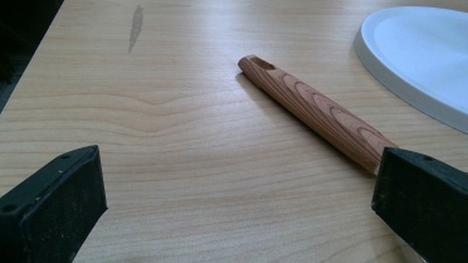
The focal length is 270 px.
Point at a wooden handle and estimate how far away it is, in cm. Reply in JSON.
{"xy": [351, 135], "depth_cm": 14.5}
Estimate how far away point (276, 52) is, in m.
0.23
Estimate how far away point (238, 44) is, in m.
0.23
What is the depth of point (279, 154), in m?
0.15
